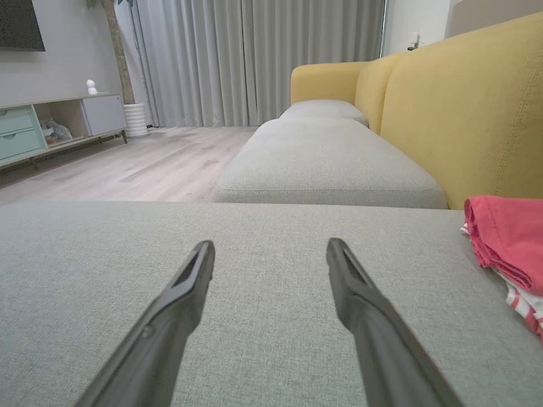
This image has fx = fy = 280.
1. What's the depth of the TV cabinet at (5, 136) in this frame (cm)? Digits only.
173.3
2. Measure how far the TV cabinet at (5, 136) and the spot at pixel (474, 103) are from each other. Measure in cm. Digits only.
241.8
3. how far is the spot at pixel (255, 148) from the spot at pixel (402, 160) in real life
Measure in cm. Digits only.
42.3
